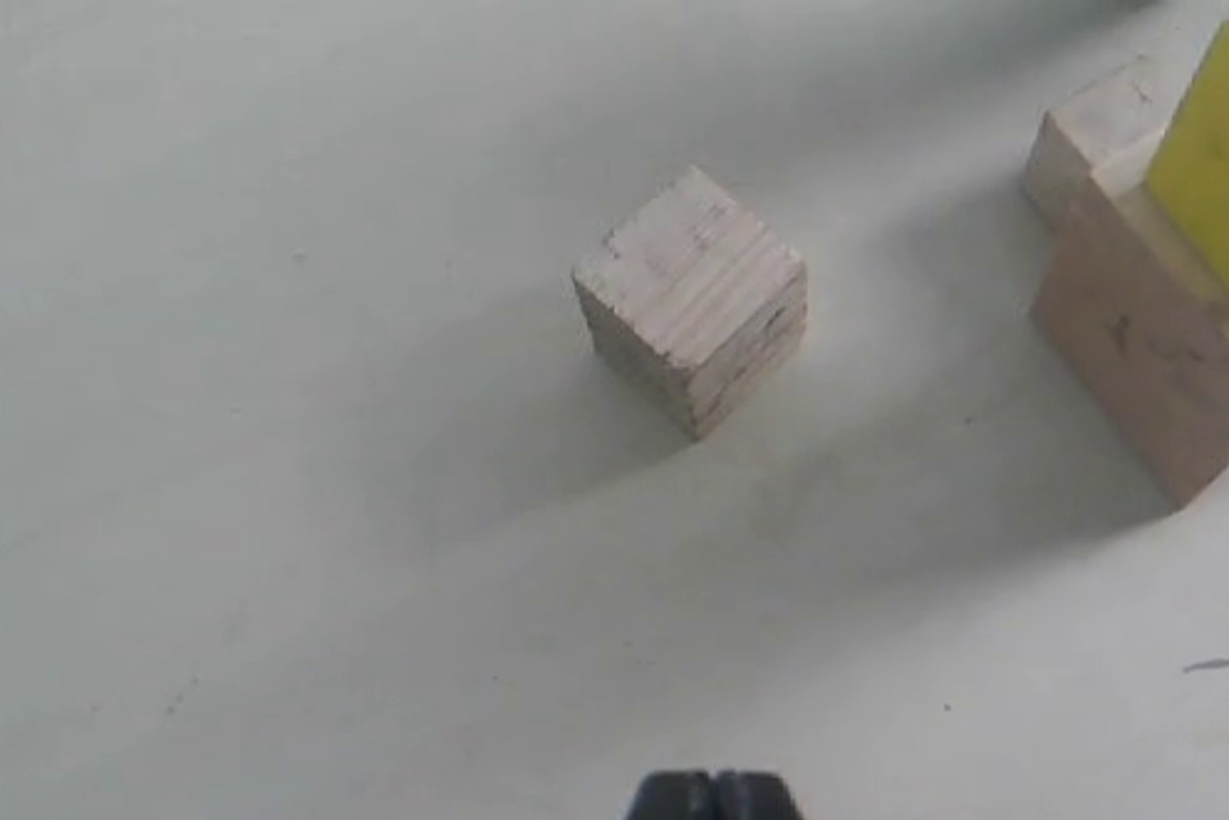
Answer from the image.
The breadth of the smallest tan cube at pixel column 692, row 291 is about 6.4 centimeters.
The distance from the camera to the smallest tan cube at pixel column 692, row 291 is 35.0 centimeters.
